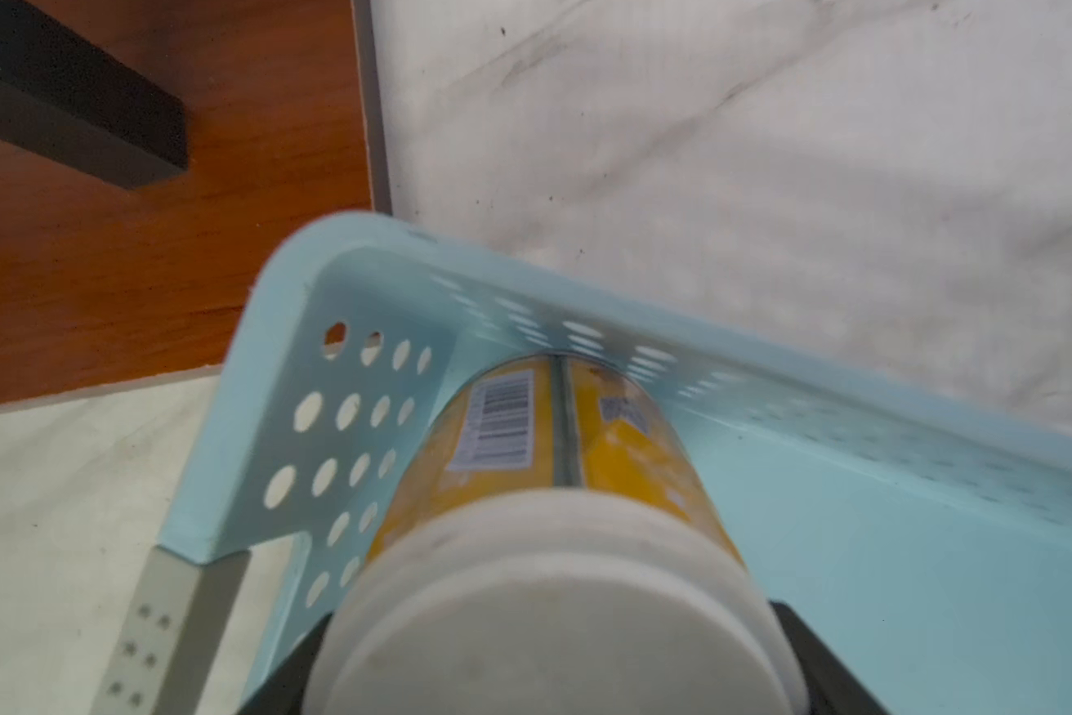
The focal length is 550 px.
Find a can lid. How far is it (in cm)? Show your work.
Location: (557, 670)
Edges: (319, 657), (792, 657)
Apparent span = 792 - 319 = 473 px
Physical span ≈ 5.9 cm
Distance = focal length · physical span / apparent span = 550 · 5.9 / 473 = 6.9 cm
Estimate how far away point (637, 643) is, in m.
0.065
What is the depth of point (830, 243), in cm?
17.4
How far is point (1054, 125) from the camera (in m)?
0.171
